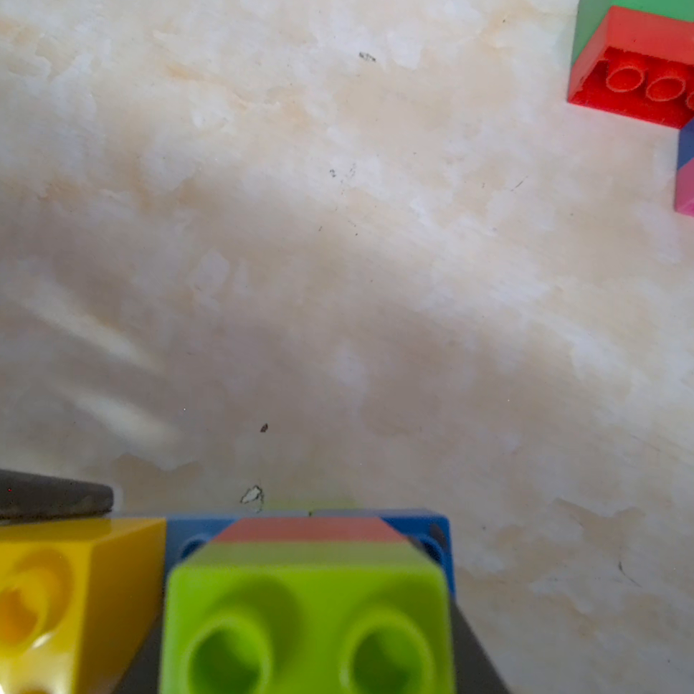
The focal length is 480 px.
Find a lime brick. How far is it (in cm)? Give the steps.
Pixel: (309, 648)
Edge pixels: (163, 641), (450, 641)
Size in pixels = 450 − 163 = 287 px
Real size ≈ 3.1 cm
Distance from the camera = focal length × real size / size in pixels = 480 × 3.1 / 287 = 5.2 cm
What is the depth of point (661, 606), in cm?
15.3
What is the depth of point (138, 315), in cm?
18.4
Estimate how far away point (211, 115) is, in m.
0.211
